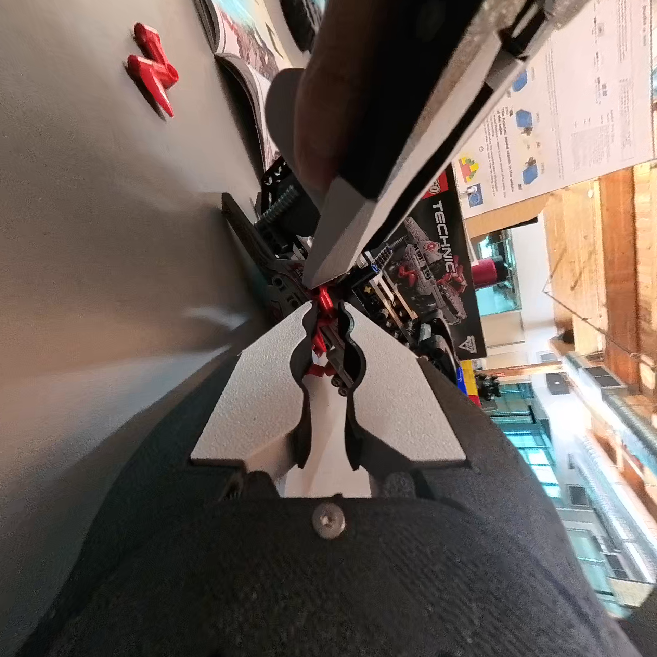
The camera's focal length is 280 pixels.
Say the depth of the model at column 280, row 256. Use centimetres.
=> 16.1 centimetres
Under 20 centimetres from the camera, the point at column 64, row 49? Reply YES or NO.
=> YES
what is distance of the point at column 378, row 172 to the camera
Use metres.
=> 0.074 metres
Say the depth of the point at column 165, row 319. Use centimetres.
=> 11.8 centimetres
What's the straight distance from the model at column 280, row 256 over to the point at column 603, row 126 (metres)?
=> 0.625 metres
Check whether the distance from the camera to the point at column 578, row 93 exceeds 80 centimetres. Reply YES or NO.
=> NO
